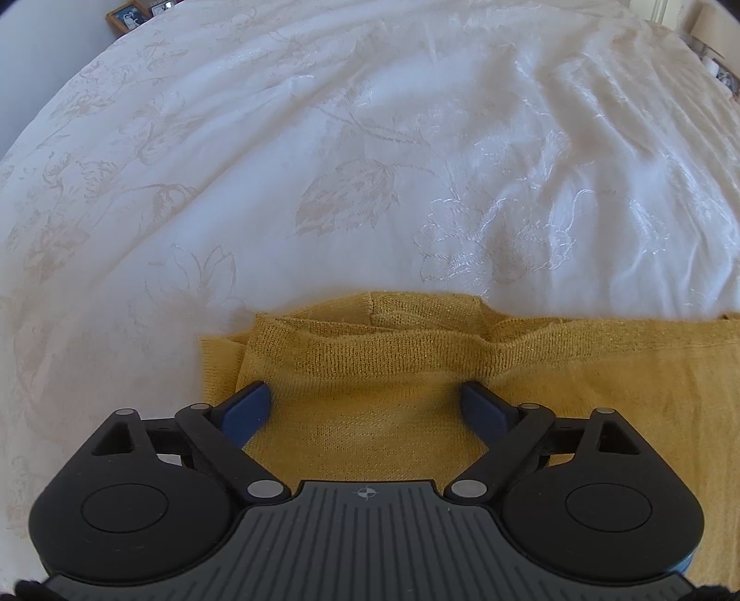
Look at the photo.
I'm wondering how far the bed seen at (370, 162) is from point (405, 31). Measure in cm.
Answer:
27.0
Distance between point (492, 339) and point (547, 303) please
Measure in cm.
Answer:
4.0
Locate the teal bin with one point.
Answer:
No teal bin in this image.
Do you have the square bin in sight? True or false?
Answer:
False.
